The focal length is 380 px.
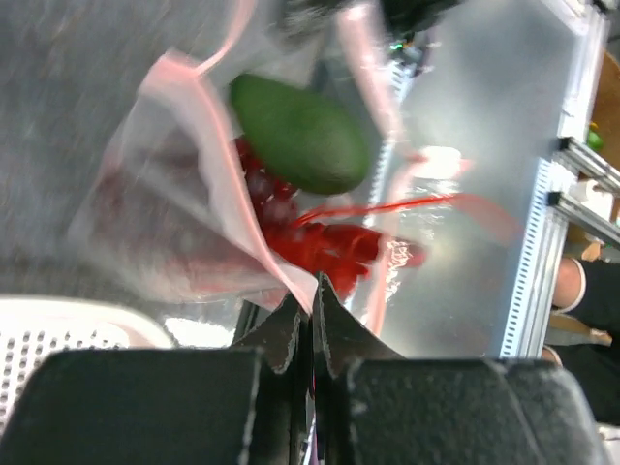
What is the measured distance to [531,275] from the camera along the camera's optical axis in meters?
0.708

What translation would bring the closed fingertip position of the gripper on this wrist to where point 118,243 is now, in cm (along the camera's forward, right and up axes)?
(22.9, -19.5, 0.9)

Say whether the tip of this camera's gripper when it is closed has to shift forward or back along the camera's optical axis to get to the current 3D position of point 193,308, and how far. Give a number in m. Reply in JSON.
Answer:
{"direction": "forward", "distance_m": 0.267}

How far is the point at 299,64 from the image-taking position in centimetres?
47.1

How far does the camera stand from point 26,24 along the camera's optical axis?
0.339 meters

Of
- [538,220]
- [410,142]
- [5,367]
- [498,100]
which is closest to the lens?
[5,367]

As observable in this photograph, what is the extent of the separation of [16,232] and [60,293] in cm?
6.6

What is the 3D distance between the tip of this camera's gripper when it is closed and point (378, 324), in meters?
0.405

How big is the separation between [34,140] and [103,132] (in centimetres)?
5.7

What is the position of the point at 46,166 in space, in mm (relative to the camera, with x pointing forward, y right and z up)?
(349, -250, 63)

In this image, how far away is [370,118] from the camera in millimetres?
522

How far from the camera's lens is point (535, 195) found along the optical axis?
70.7 centimetres

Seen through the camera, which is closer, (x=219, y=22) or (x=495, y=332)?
(x=219, y=22)

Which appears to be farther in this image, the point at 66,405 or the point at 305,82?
the point at 305,82

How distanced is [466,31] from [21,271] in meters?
0.683

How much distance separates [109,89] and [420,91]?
41.6cm

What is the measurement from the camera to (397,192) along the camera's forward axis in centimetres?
54.9

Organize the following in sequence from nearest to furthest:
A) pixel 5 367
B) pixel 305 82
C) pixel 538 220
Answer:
pixel 5 367
pixel 305 82
pixel 538 220

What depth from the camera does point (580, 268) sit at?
0.810 metres

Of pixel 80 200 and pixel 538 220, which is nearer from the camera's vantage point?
pixel 80 200

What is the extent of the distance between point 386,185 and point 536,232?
1.203 feet

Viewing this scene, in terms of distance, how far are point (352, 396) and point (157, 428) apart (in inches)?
0.64

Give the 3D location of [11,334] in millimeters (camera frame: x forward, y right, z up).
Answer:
(334, -271, -90)

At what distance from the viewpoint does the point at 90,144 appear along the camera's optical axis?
365mm

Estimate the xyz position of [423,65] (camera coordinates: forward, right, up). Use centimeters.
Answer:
(56.2, 16.1, 25.1)

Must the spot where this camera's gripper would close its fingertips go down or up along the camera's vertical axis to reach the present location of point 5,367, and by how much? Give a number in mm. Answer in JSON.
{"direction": "down", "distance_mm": 100}

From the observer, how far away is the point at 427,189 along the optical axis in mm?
576
